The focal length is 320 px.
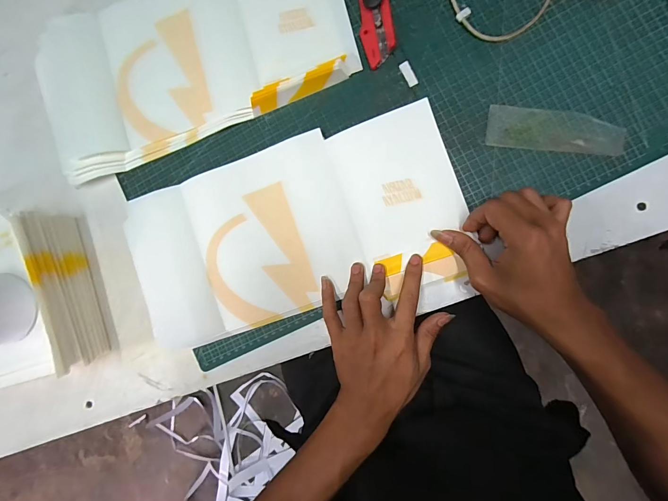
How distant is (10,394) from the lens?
0.438 meters

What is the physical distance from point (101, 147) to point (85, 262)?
0.493ft

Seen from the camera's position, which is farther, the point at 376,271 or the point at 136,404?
the point at 136,404

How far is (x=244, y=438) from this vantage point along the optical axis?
109.2 centimetres

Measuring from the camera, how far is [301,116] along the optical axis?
0.364 m

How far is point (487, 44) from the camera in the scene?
0.334 meters

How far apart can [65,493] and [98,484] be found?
0.200m

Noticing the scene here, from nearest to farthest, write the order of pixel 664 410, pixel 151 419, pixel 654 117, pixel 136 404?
pixel 664 410 → pixel 654 117 → pixel 136 404 → pixel 151 419

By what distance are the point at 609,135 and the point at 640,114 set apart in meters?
0.033

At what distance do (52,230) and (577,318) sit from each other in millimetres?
540

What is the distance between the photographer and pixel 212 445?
112.0 cm

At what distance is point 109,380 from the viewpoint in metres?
0.408

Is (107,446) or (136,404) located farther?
(107,446)

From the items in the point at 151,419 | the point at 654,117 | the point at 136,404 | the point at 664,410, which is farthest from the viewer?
the point at 151,419

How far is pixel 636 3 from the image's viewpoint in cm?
31.4

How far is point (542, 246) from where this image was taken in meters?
0.253

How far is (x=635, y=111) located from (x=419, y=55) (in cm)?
21.5

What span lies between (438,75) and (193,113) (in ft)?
0.905

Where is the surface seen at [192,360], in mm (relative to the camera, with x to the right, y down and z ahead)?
(-167, 130, 380)

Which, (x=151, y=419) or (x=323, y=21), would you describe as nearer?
(x=323, y=21)

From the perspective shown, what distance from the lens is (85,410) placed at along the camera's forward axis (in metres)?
0.409

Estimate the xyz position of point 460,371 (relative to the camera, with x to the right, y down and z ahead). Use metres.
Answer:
(0.159, 0.151, 0.405)

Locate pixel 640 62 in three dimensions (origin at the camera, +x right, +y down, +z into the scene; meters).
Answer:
(0.296, -0.182, 0.313)
